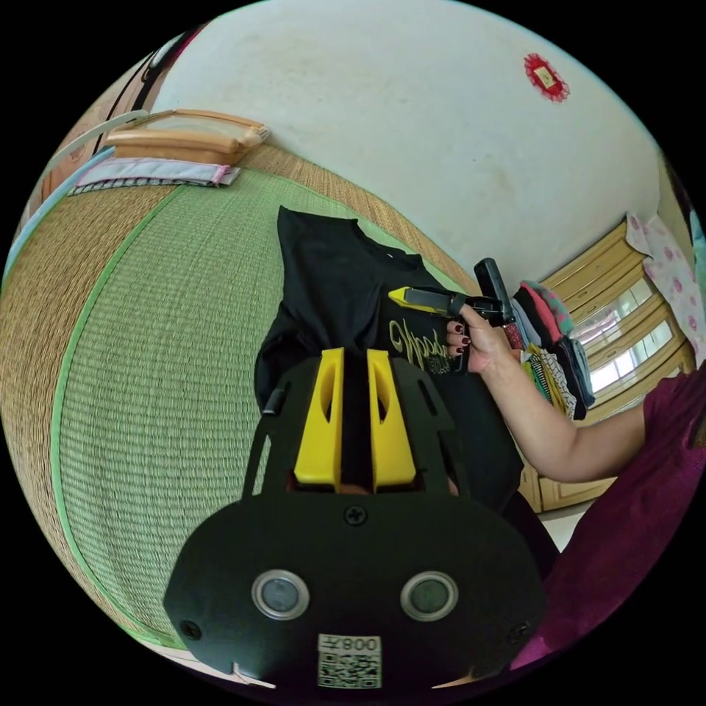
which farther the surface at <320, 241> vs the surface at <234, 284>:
the surface at <320, 241>
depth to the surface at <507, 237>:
888 mm
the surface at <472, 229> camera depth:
866 mm
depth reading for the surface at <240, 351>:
183 mm
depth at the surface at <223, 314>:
186 mm
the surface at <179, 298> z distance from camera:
159 mm
